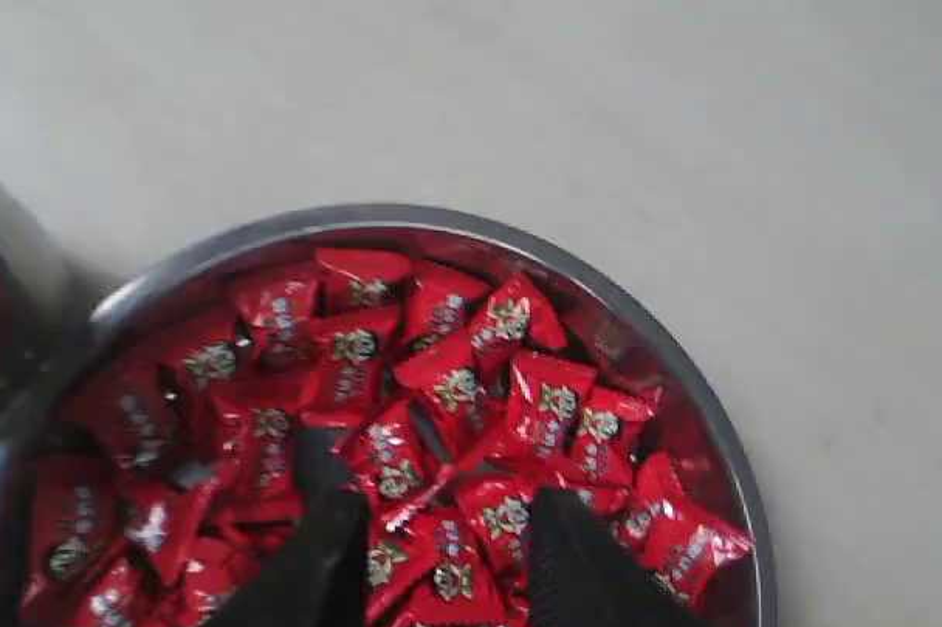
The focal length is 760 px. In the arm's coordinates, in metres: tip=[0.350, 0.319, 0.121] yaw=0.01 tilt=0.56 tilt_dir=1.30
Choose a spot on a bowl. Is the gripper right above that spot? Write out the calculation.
Bowl: pixel (618, 336)
Spot straight below the gripper: (379, 510)
Error right in the picture ≈ 0.076 m
Error up in the picture ≈ 0.057 m
Picture right, in the arm's axes = (cos(yaw), sin(yaw)) = (cos(0.01), sin(0.01)) = (1.000, 0.010)
Picture up, in the arm's axes = (-sin(yaw), cos(yaw)) = (-0.010, 1.000)
Move = error right * picture right + error up * picture up = 0.076 * (1.000, 0.010) + 0.057 * (-0.010, 1.000) = (0.075, 0.058) m
New position = tip + move = (0.350, 0.319) + (0.075, 0.058) = (0.425, 0.377) m
Length of the move = sqrt(0.075^2 + 0.058^2) = 0.095 m
Lined up (within 0.02 m)? 0.095 >= 0.02, so no
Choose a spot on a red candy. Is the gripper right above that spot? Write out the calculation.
Red candy: pixel (360, 277)
Spot straight below the gripper: (379, 510)
Error right in the picture ≈ -0.010 m
Error up in the picture ≈ 0.071 m
Picture right, in the arm's axes = (cos(yaw), sin(yaw)) = (cos(0.01), sin(0.01)) = (1.000, 0.010)
Picture up, in the arm's axes = (-sin(yaw), cos(yaw)) = (-0.010, 1.000)
Move = error right * picture right + error up * picture up = -0.010 * (1.000, 0.010) + 0.071 * (-0.010, 1.000) = (-0.011, 0.071) m
New position = tip + move = (0.350, 0.319) + (-0.011, 0.071) = (0.339, 0.390) m
Length of the move = sqrt((-0.011)^2 + 0.071^2) = 0.072 m
Lined up (within 0.02 m)? 0.072 >= 0.02, so no
